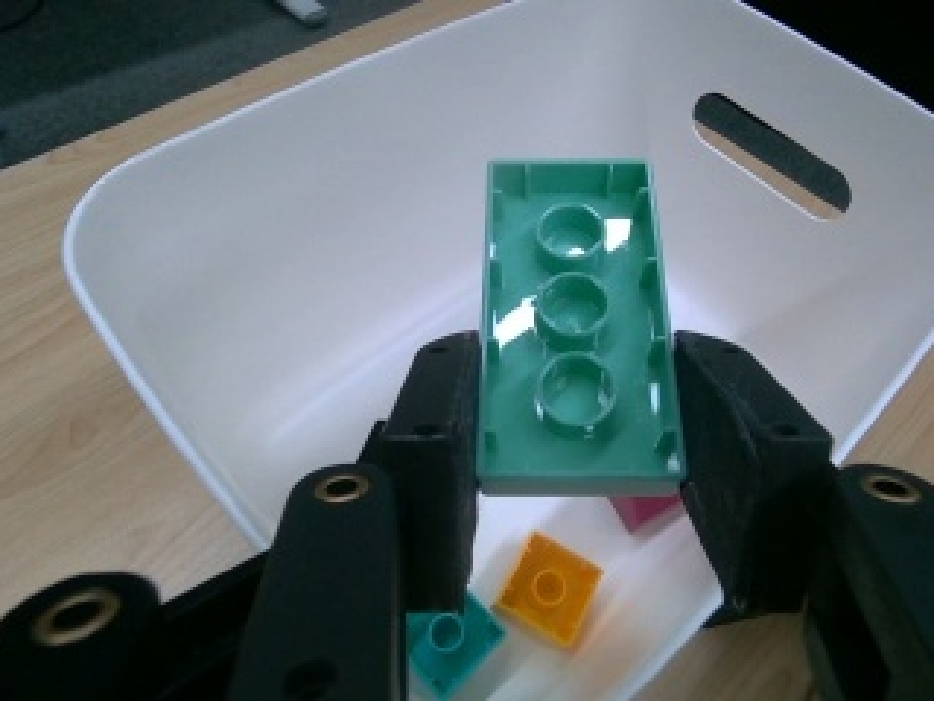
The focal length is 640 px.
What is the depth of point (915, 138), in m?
0.23
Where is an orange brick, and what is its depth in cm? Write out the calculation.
Pixel: (550, 585)
Opposite edges: (533, 630), (574, 552)
Size in pixels = √((574 - 533)² + (630 - 552)²) = 88 px
Real size ≈ 3.3 cm
Depth = focal length · real size / size in pixels = 640 · 3.3 / 88 = 24.0 cm
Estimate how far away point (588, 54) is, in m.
0.28
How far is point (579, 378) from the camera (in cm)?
10.8
